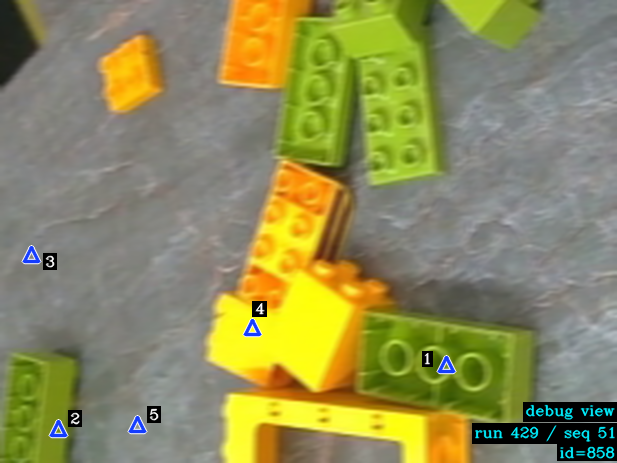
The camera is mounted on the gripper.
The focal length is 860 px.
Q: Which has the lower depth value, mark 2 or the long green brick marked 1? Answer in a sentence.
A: The long green brick marked 1 is in front.
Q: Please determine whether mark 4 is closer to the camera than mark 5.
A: Yes
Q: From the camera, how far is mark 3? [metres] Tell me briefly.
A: 0.51 metres from the camera.
